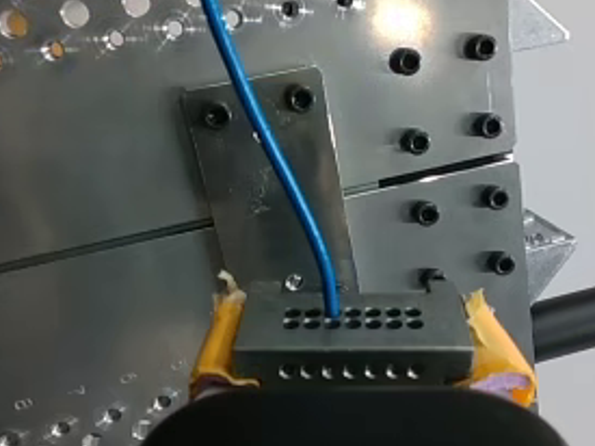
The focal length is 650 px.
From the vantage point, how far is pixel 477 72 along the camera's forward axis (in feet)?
0.806

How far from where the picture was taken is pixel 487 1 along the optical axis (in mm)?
238

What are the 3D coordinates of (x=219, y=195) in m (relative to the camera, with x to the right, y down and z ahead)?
(-0.028, -0.010, 0.241)

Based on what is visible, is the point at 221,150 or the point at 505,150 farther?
the point at 505,150

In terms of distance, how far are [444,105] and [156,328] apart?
0.462 feet

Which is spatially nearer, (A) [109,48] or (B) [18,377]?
(A) [109,48]

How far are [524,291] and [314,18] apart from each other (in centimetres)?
14.4

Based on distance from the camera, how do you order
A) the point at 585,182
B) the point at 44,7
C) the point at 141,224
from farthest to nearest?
the point at 585,182 > the point at 141,224 > the point at 44,7

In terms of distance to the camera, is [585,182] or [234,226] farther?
[585,182]

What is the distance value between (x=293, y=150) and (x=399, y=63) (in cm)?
5.0

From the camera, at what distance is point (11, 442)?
0.263 meters

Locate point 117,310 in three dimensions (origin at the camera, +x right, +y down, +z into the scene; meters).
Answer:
(-0.068, 0.033, 0.253)

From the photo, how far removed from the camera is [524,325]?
28.2 cm

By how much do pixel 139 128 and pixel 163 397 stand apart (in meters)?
0.108

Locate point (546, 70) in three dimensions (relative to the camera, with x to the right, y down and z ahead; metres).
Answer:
(0.113, -0.069, 0.290)

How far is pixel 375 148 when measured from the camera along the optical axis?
0.817 ft

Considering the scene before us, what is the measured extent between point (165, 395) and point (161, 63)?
0.426 feet

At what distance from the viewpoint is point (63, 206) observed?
23.9cm

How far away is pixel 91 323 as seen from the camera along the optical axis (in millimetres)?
253

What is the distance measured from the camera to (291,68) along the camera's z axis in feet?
0.772

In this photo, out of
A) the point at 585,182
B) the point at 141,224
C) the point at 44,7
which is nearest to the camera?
the point at 44,7

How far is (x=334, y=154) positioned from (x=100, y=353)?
0.118 m

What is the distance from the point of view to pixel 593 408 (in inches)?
13.37
